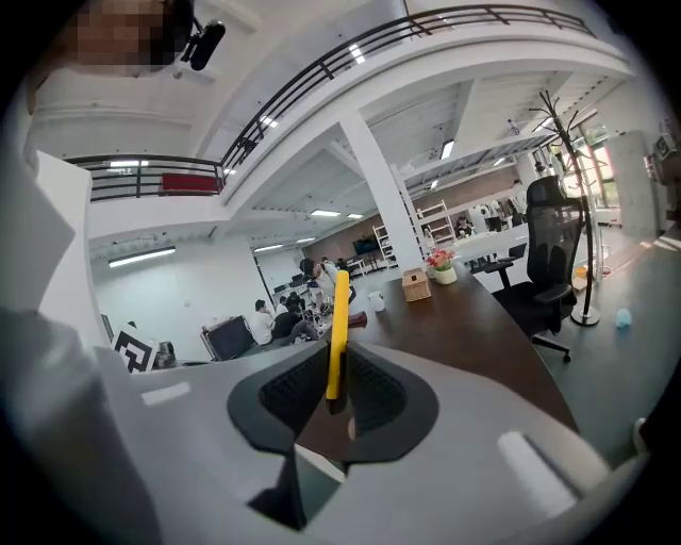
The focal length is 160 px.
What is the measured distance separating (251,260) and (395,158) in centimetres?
392.5

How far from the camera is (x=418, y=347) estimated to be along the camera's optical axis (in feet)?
1.45

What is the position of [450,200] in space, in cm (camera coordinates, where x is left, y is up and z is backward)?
(-336.2, 203.4, -408.6)

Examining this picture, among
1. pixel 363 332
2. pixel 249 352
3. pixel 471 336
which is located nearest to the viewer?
pixel 471 336

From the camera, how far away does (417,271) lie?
0.87 metres

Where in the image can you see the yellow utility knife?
[337, 331]

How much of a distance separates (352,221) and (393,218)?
13.061 feet

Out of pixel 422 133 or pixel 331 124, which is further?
pixel 422 133

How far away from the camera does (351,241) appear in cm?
513.8

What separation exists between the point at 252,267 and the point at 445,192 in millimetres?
5855

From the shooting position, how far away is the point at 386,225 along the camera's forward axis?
1282mm

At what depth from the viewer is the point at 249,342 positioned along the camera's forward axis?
2.73 meters

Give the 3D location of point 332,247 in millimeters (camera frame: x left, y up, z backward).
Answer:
(237, 681, -5326)

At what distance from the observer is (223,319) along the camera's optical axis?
9.303ft

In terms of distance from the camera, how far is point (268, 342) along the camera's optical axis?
8.676 feet

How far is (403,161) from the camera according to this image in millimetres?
2763

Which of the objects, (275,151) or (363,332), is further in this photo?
(275,151)

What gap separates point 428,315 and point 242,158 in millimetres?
3238
